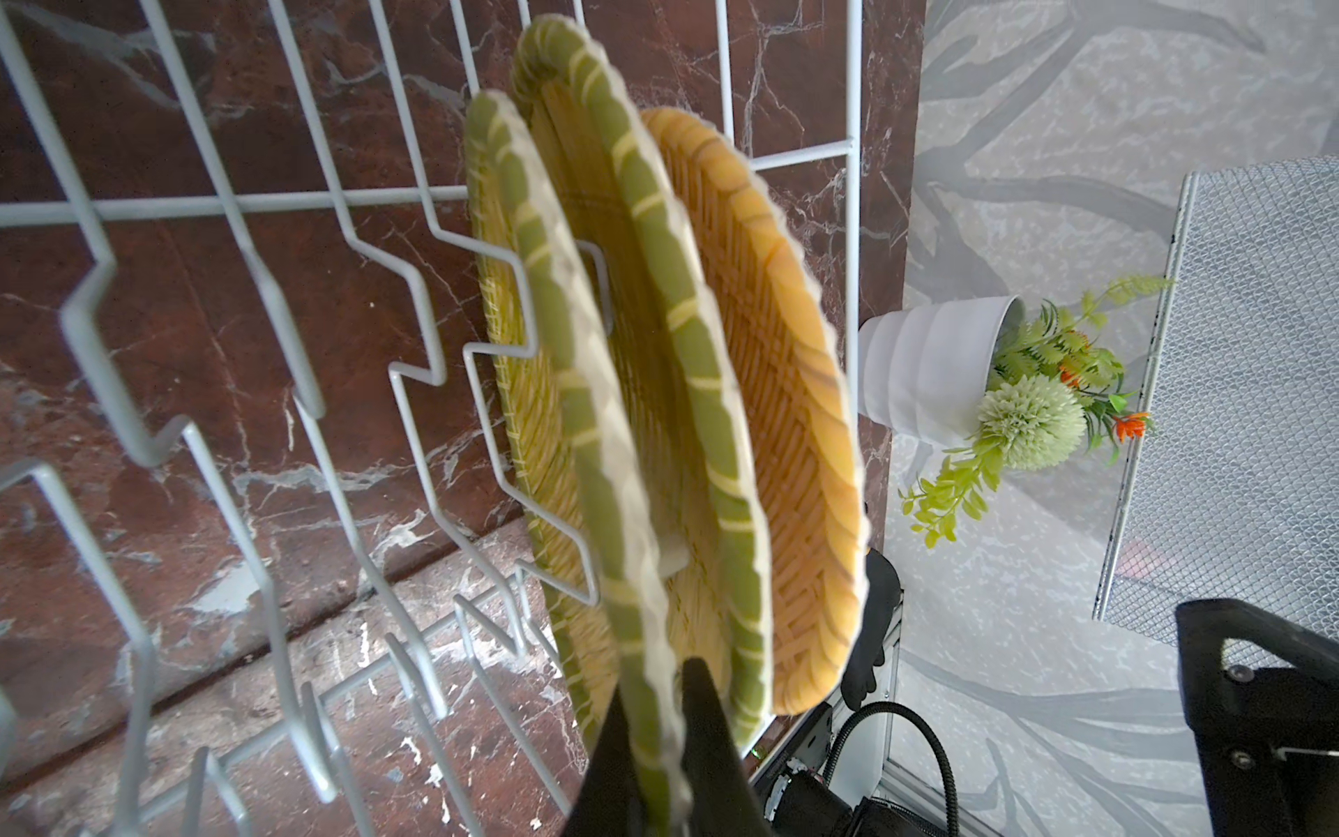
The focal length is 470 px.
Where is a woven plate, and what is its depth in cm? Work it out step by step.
Position in the image: (778, 333)
Opposite edges: (718, 133), (839, 677)
Apparent span = √((839 − 718)² + (677 − 133)²) = 557 px
Physical span ≈ 11.2 cm
Depth = focal length × physical span ÷ apparent span = 470 × 11.2 ÷ 557 = 9.5 cm
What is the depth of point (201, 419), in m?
0.14
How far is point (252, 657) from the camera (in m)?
0.16
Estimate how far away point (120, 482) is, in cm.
13.6
